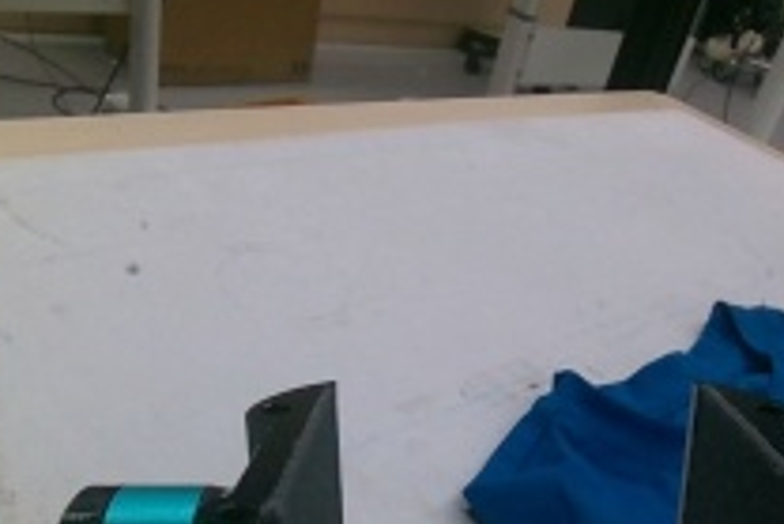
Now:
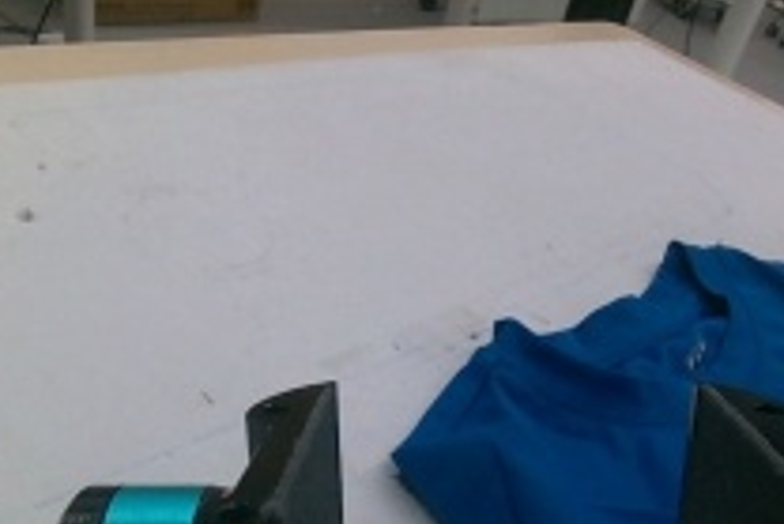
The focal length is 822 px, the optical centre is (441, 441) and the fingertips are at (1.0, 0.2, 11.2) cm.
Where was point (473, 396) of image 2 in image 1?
[535, 440]
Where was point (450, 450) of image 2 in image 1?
[516, 489]
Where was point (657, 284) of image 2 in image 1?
[704, 341]
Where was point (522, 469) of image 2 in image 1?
[584, 507]
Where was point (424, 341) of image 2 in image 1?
[488, 389]
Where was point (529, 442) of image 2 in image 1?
[589, 483]
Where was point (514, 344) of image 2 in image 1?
[572, 394]
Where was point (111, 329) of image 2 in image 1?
[210, 372]
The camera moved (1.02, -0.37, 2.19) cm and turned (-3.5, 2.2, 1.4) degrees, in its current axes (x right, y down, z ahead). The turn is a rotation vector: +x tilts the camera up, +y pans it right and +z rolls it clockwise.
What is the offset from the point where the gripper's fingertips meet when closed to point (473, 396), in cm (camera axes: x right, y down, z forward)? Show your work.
In image 1: (535, 440)
Lens distortion: small
Without the rotation = (535, 440) rotated by (3.5, -2.2, -1.4) degrees = (503, 388)
Disparity in x = 503 - 473 = 30 px
Pixels from centre = 503 - 441 = 62 px
Depth = (focal length · move right - pixels from centre · move ahead) / disparity = (822 · 1.02 - 62 · 2.19) / 30 = (838.44 - 135.78) / 30 = 702.66 / 30 = 23.4 cm
Right of the camera = (x - centre x) · depth / focal length = (473 - 441) · 23.4 / 822 = 0.9 cm
Down from the camera = (y - centre y) · depth / focal length = (396 - 441) · 23.4 / 822 = -1.3 cm
Offset = (right, down, depth) - fingertips = (0.9, -1.3, 23.4) - (1.0, 0.2, 11.2) = (-0.1, -1.5, 12.2) cm
Between the fingers? no
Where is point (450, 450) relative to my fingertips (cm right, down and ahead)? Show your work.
In image 1: (516, 489)
Lens distortion: small
Without the rotation = (516, 489) rotated by (3.5, -2.2, -1.4) degrees = (485, 437)
Disparity in x = 485 - 450 = 35 px
Pixels from centre = 485 - 441 = 44 px
Depth = (focal length · move right - pixels from centre · move ahead) / disparity = (822 · 1.02 - 44 · 2.19) / 35 = (838.44 - 96.36) / 35 = 742.08 / 35 = 21.2 cm
Right of the camera = (x - centre x) · depth / focal length = (450 - 441) · 21.2 / 822 = 0.2 cm
Down from the camera = (y - centre y) · depth / focal length = (450 - 441) · 21.2 / 822 = 0.2 cm
Offset = (right, down, depth) - fingertips = (0.2, 0.2, 21.2) - (1.0, 0.2, 11.2) = (-0.8, 0.0, 10.0) cm
Between the fingers? no
